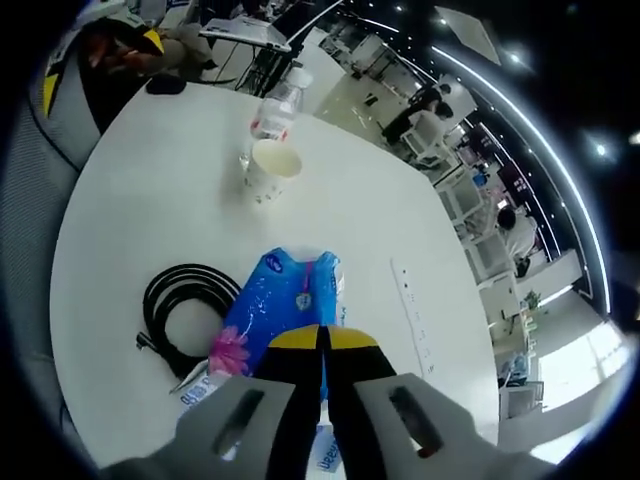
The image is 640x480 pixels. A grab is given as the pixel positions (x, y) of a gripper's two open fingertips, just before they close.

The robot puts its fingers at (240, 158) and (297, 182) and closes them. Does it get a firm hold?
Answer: Yes

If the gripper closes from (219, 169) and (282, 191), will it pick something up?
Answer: No

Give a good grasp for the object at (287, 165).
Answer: [[239, 158], [296, 189]]

